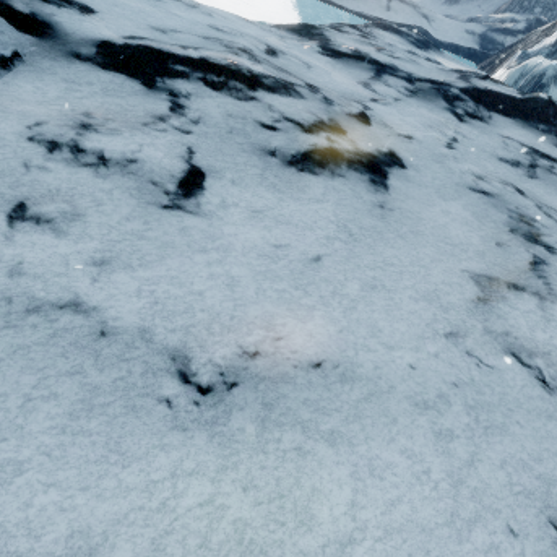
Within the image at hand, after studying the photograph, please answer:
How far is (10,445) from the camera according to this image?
8.88ft

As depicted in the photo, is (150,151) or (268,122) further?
(268,122)

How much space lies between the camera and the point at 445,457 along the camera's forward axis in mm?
3443

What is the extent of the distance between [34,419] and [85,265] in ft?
4.08

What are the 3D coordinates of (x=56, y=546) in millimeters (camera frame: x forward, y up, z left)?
(2416, -1115, 928)

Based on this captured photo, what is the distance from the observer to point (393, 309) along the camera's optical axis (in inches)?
181

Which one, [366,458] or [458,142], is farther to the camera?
[458,142]

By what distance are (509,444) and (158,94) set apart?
554cm

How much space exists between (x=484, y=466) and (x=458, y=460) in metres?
0.19

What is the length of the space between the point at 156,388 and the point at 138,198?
2.02 metres

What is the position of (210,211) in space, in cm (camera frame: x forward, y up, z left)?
(486, 64, 62)

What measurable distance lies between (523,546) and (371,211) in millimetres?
3944

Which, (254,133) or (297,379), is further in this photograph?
(254,133)

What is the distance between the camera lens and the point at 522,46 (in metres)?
26.9

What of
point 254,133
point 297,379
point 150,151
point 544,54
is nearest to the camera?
point 297,379

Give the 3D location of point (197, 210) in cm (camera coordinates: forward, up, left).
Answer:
(480, 65, 73)

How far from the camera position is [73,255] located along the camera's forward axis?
382 centimetres

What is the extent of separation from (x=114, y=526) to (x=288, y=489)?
0.89 meters

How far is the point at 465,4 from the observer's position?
57446 millimetres

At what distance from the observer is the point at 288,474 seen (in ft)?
9.90

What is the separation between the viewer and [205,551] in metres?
2.57

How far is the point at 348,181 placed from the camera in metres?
6.65

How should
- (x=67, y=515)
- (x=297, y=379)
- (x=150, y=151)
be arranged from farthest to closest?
(x=150, y=151)
(x=297, y=379)
(x=67, y=515)
